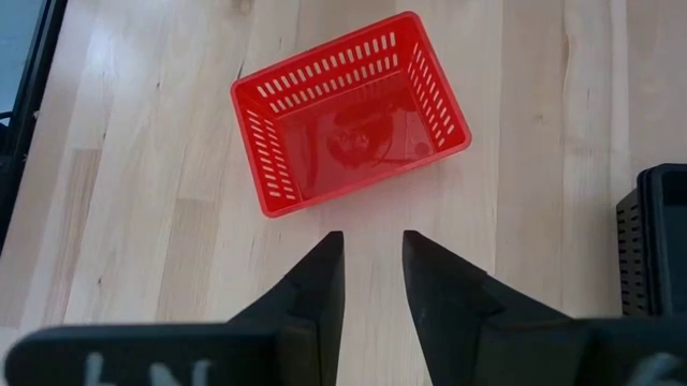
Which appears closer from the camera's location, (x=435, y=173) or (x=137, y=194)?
(x=435, y=173)

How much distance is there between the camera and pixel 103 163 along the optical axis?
0.351m

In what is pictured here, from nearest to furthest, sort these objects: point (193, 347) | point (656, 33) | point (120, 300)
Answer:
point (193, 347), point (656, 33), point (120, 300)

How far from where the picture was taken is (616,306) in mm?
245

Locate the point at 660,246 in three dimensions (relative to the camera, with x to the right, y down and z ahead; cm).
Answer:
(18.1, 3.0, 19.7)

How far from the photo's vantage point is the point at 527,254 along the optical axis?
0.262 metres

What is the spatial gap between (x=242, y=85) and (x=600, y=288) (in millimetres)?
304

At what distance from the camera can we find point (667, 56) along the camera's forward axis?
0.883ft

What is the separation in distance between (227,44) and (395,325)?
0.309 m

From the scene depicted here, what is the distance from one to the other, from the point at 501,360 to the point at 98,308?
37.7cm

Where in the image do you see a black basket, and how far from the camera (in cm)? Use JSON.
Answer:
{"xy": [655, 241], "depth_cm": 19.9}

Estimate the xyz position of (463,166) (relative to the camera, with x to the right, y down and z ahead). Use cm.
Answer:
(9.8, -2.2, 28.3)

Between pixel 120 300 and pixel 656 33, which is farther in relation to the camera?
pixel 120 300

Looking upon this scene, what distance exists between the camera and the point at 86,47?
386 mm

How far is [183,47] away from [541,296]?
0.401 m

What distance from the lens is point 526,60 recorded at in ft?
0.951

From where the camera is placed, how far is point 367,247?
285mm

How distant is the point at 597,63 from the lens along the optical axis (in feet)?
0.912
